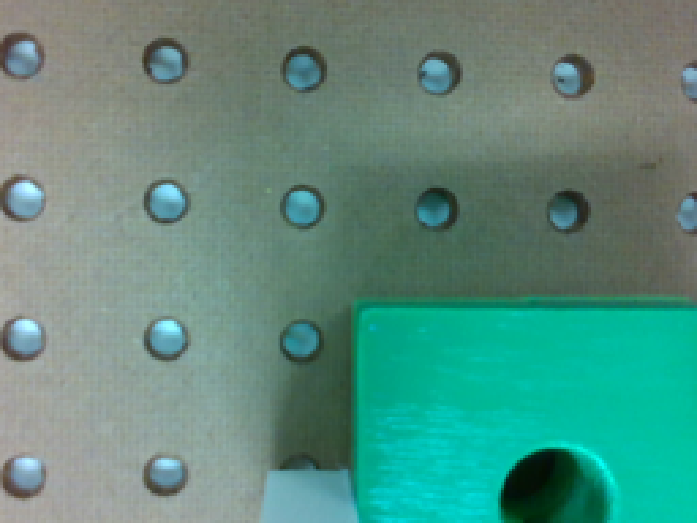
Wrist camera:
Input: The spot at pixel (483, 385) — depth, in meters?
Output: 0.126 m or so.
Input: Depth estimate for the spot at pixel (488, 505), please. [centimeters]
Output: 12.5 cm.
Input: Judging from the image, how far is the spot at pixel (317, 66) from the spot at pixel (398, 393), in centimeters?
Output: 6.5 cm
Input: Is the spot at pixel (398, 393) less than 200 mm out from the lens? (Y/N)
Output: Y
